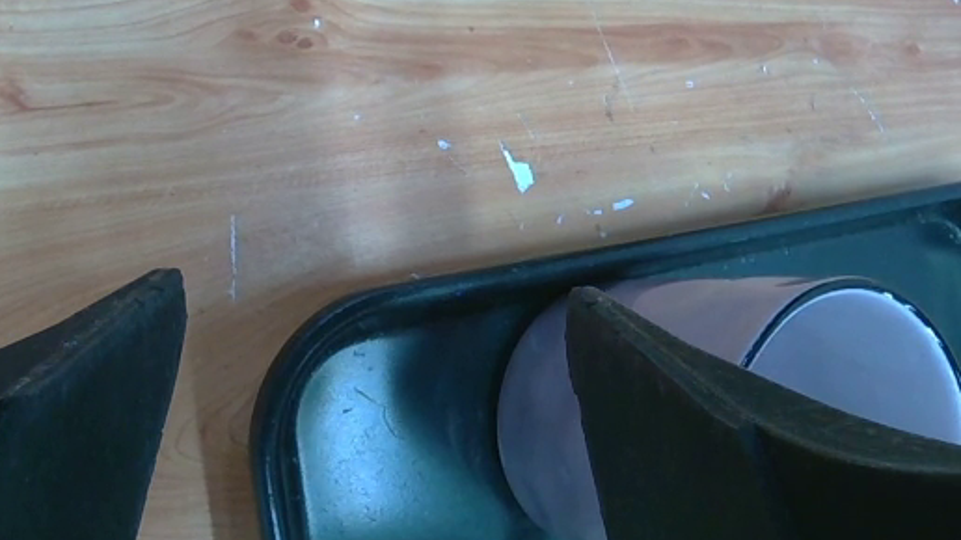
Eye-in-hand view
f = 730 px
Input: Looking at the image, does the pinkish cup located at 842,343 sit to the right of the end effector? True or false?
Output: true
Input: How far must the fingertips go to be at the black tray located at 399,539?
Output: The fingertips are 9.4 cm from the black tray located at 399,539.
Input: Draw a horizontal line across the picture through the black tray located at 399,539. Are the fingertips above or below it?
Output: In the picture, the fingertips are above the black tray located at 399,539.
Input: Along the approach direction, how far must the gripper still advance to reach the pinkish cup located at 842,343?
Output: About 1.1 cm.
